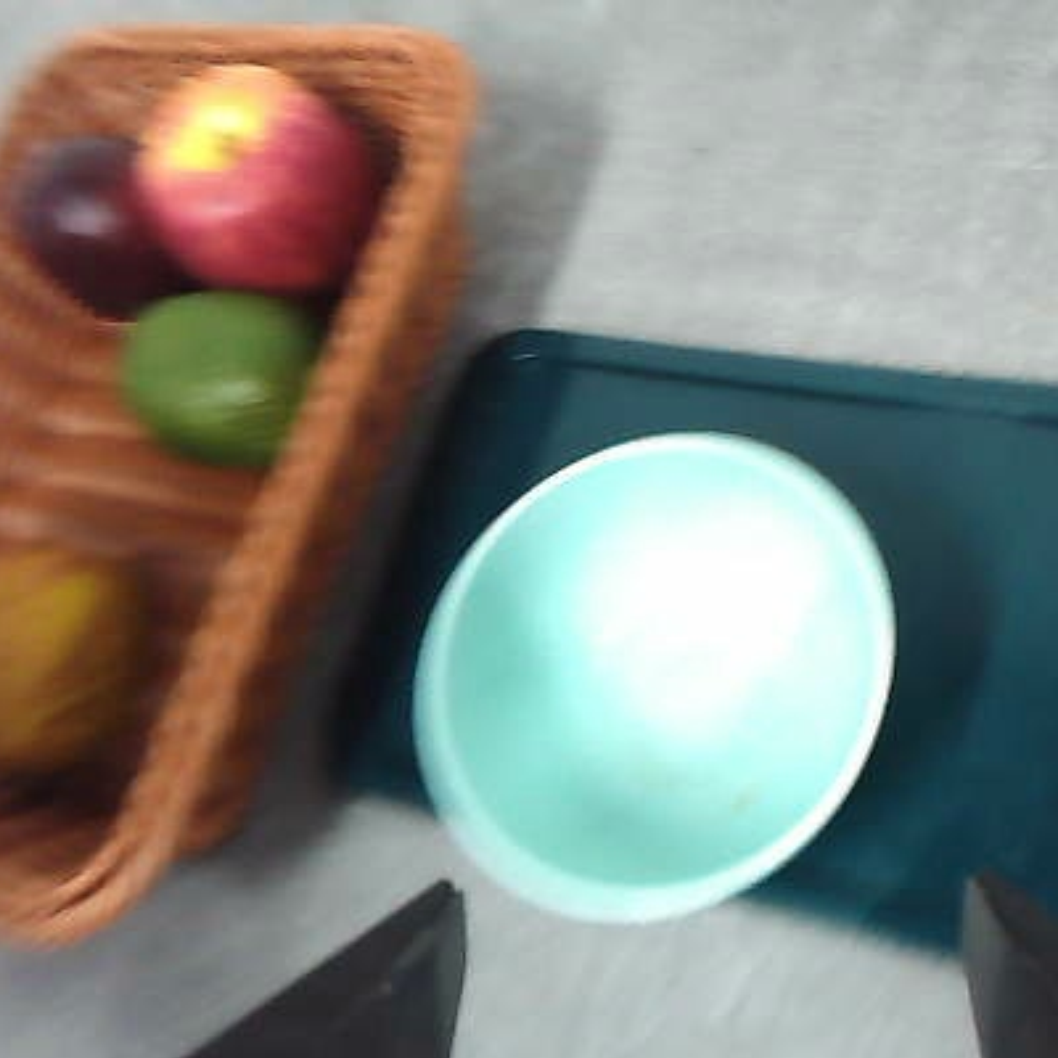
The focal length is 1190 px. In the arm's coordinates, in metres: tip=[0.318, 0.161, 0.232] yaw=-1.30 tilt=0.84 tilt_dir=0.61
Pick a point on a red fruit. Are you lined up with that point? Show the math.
Red fruit: pixel (252, 178)
Where the gripper would land if lowered vertically: (982, 1054)
Error right in the picture ≈ -0.189 m
Error up in the picture ≈ 0.253 m
Picture right, in the arm's axes = (cos(yaw), sin(yaw)) = (cos(-1.30), sin(-1.30)) = (0.267, -0.964)
Picture up, in the arm's axes = (-sin(yaw), cos(yaw)) = (0.964, 0.267)
Move = error right × picture right + error up × picture up = -0.189 × (0.267, -0.964) + 0.253 × (0.964, 0.267) = (0.193, 0.250) m
Target = tip + move = (0.318, 0.161) + (0.193, 0.250) = (0.511, 0.411) m
Length of the move = √(0.193² + 0.250²) = 0.316 m
Lined up (within 0.02 m)? 0.316 ≥ 0.02, so no
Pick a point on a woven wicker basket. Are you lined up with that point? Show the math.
Woven wicker basket: pixel (347, 450)
Where the gripper would land if lowered vertically: (982, 1054)
Error right in the picture ≈ -0.170 m
Error up in the picture ≈ 0.173 m
Picture right, in the arm's axes = (cos(yaw), sin(yaw)) = (cos(-1.30), sin(-1.30)) = (0.267, -0.964)
Picture up, in the arm's axes = (-sin(yaw), cos(yaw)) = (0.964, 0.267)
Move = error right × picture right + error up × picture up = -0.170 × (0.267, -0.964) + 0.173 × (0.964, 0.267) = (0.121, 0.210) m
Target = tip + move = (0.318, 0.161) + (0.121, 0.210) = (0.439, 0.371) m
Length of the move = √(0.121² + 0.210²) = 0.242 m
Lined up (within 0.02 m)? 0.242 ≥ 0.02, so no
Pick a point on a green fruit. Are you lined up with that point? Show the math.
Green fruit: pixel (220, 379)
Where the gripper would land if lowered vertically: (982, 1054)
Error right in the picture ≈ -0.204 m
Error up in the picture ≈ 0.193 m
Picture right, in the arm's axes = (cos(yaw), sin(yaw)) = (cos(-1.30), sin(-1.30)) = (0.267, -0.964)
Picture up, in the arm's axes = (-sin(yaw), cos(yaw)) = (0.964, 0.267)
Move = error right × picture right + error up × picture up = -0.204 × (0.267, -0.964) + 0.193 × (0.964, 0.267) = (0.132, 0.248) m
Target = tip + move = (0.318, 0.161) + (0.132, 0.248) = (0.450, 0.409) m
Length of the move = √(0.132² + 0.248²) = 0.281 m
Lined up (within 0.02 m)? 0.281 ≥ 0.02, so no
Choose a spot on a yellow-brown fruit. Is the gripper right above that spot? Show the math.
Yellow-brown fruit: pixel (27, 654)
Where the gripper would land if lowered vertically: (982, 1054)
Error right in the picture ≈ -0.259 m
Error up in the picture ≈ 0.110 m
Picture right, in the arm's axes = (cos(yaw), sin(yaw)) = (cos(-1.30), sin(-1.30)) = (0.267, -0.964)
Picture up, in the arm's axes = (-sin(yaw), cos(yaw)) = (0.964, 0.267)
Move = error right × picture right + error up × picture up = -0.259 × (0.267, -0.964) + 0.110 × (0.964, 0.267) = (0.037, 0.279) m
Target = tip + move = (0.318, 0.161) + (0.037, 0.279) = (0.355, 0.440) m
Length of the move = √(0.037² + 0.279²) = 0.281 m
Lined up (within 0.02 m)? 0.281 ≥ 0.02, so no
